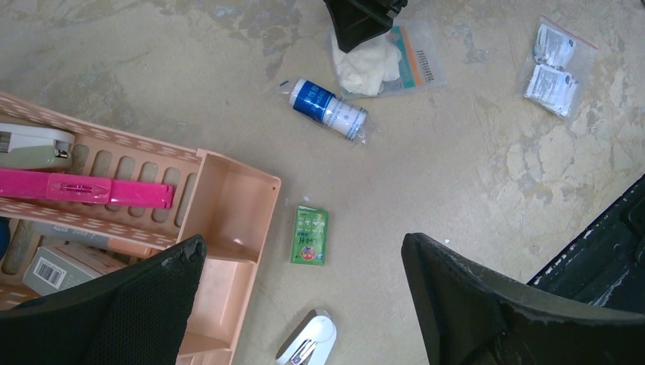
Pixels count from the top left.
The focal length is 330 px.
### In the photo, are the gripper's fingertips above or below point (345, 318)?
above

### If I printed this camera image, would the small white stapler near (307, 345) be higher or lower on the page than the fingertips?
lower

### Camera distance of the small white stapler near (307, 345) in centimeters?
about 31.4 centimeters

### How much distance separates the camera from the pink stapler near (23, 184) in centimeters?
about 29.2 centimeters

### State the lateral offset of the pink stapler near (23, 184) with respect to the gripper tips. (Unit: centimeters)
left by 26.7 centimeters

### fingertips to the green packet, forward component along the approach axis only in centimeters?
about 11.5 centimeters

